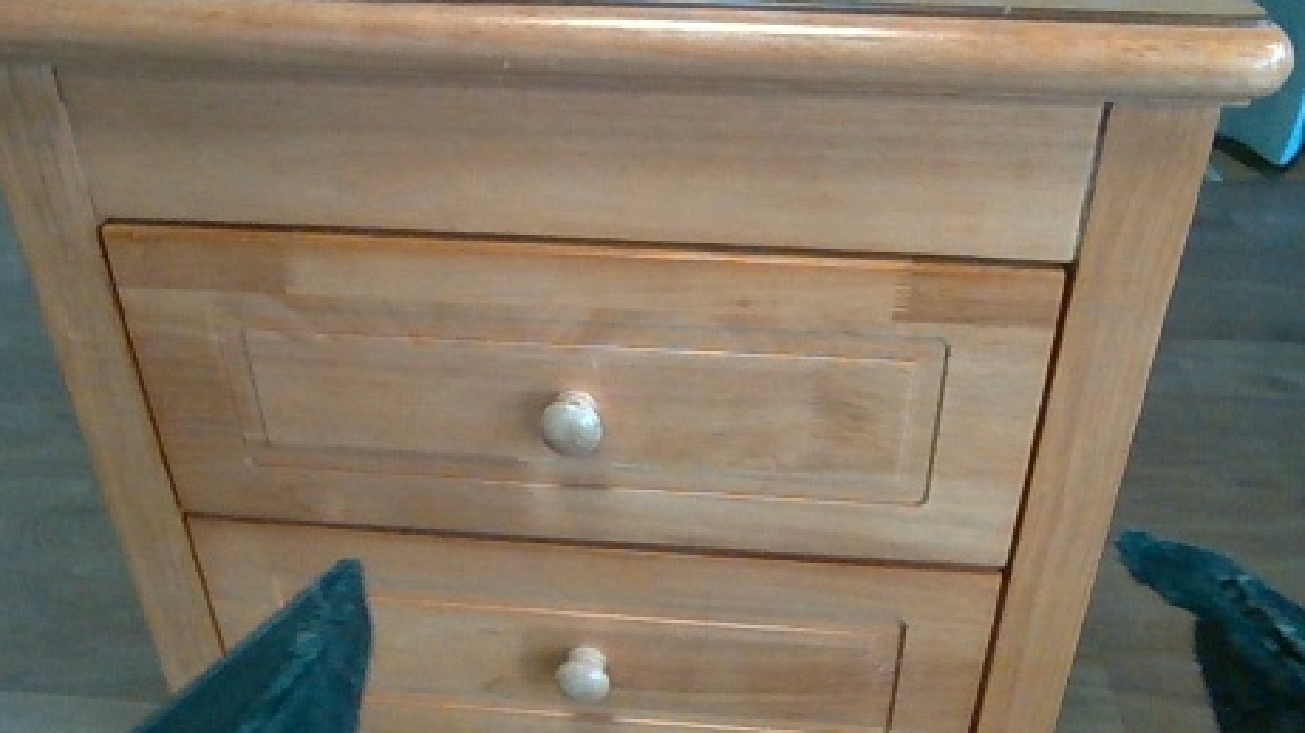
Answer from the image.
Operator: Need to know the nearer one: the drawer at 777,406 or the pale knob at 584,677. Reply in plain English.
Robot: Between the drawer at 777,406 and the pale knob at 584,677, the lens is nearest to the drawer.
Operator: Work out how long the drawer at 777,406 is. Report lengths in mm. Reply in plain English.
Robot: Measured along its longest side, the drawer at 777,406 is about 366 mm.
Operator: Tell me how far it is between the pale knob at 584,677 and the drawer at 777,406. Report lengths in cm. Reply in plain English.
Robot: The distance from the pale knob at 584,677 to the drawer at 777,406 is 17.1 cm.
